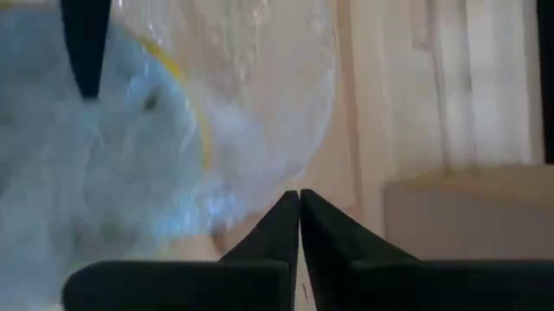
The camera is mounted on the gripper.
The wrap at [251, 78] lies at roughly 21 centimeters from the camera.
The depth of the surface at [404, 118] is 27 centimeters.
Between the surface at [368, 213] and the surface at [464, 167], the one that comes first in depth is the surface at [368, 213].
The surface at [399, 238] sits 26 centimeters from the camera.
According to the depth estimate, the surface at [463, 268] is 3 centimeters from the camera.
